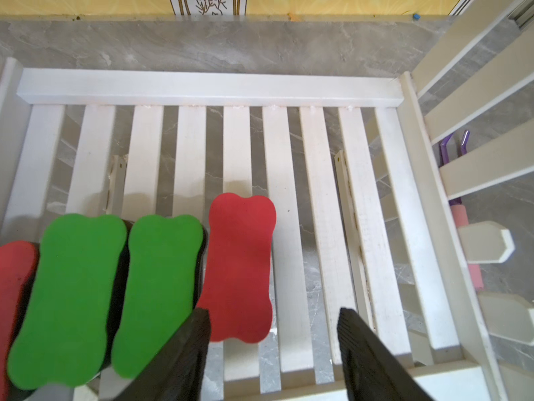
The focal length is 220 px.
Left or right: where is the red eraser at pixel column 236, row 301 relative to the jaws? Left.
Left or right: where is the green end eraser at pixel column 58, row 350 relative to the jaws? Left.
